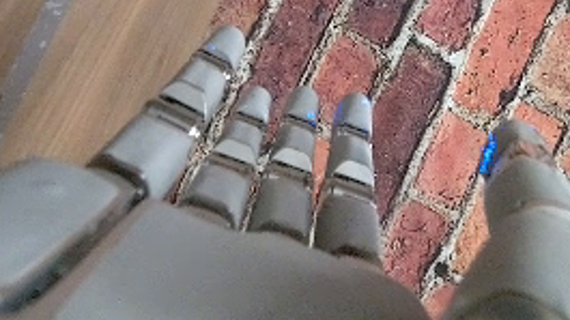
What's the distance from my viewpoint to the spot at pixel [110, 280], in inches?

2.6 inches

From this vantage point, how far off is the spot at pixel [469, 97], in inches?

19.5 inches

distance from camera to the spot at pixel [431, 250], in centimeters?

51.2 centimeters

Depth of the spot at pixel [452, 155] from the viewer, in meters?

0.501 meters

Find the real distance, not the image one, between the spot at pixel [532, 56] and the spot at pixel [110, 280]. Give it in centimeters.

52.5 centimeters

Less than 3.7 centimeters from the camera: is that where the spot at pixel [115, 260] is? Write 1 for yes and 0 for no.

0

